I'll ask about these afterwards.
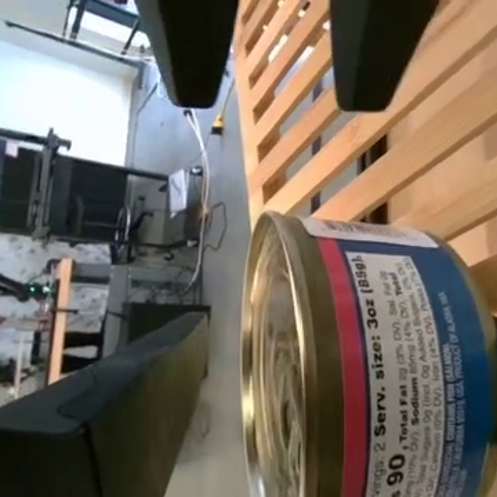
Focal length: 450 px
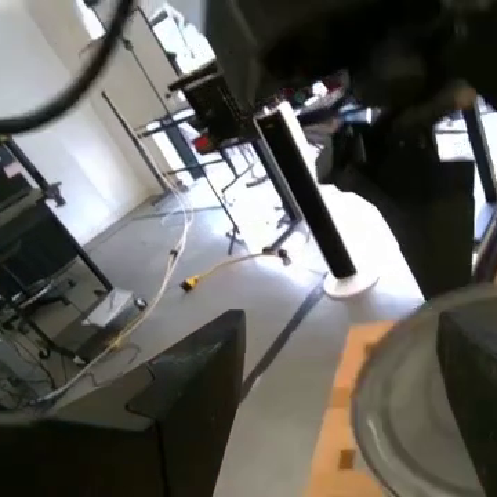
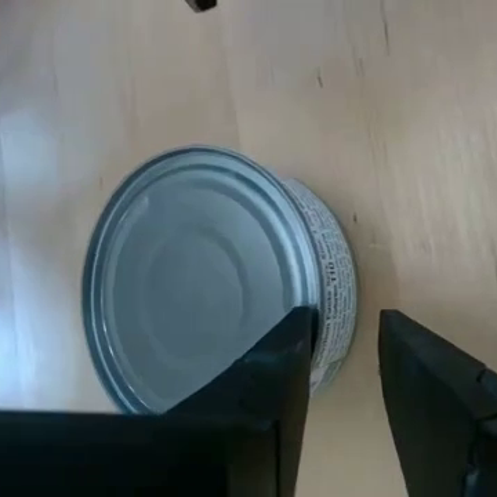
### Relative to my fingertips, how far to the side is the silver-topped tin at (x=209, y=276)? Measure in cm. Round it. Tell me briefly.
Should be 4 centimetres to the left.

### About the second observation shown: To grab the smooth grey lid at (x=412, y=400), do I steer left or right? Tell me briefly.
Right, no doubt.

